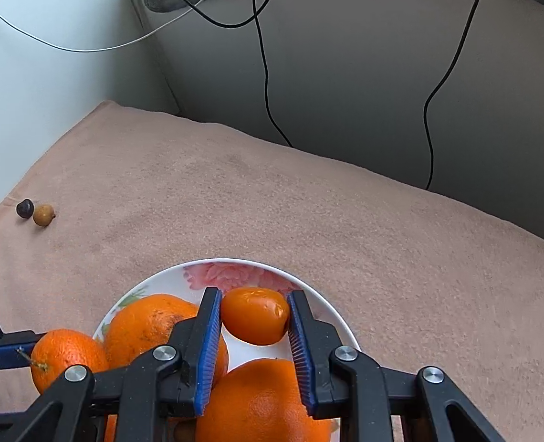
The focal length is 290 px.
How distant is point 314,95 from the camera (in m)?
0.363

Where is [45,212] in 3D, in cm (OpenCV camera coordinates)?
(-27.1, -1.1, 27.5)

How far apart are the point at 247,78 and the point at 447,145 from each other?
0.296 meters

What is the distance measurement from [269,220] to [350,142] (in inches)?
8.71

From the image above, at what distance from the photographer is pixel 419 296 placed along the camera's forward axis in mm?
177

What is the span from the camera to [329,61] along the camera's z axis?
0.311 metres

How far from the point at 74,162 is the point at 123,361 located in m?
0.346

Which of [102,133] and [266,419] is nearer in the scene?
[266,419]

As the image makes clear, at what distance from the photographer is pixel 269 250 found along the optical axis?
21.8 centimetres

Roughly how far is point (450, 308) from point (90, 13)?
0.607m

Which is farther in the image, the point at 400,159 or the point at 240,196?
the point at 400,159

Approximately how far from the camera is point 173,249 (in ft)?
0.754

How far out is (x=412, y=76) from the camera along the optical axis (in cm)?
26.6

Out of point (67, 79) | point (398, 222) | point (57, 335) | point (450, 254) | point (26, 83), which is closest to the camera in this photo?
point (57, 335)

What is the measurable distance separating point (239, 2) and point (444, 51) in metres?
0.256

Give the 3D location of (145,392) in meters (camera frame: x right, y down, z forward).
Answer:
(-0.030, 0.042, 0.058)

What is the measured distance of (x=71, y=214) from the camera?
283 mm

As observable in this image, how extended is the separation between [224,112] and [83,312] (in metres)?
0.411

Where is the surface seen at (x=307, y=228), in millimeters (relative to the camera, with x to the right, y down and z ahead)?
(27, 6, 223)

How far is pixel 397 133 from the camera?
33.4cm

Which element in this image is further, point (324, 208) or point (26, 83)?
point (26, 83)

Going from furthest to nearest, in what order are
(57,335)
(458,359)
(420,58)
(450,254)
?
(420,58) → (450,254) → (458,359) → (57,335)

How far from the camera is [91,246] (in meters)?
0.251
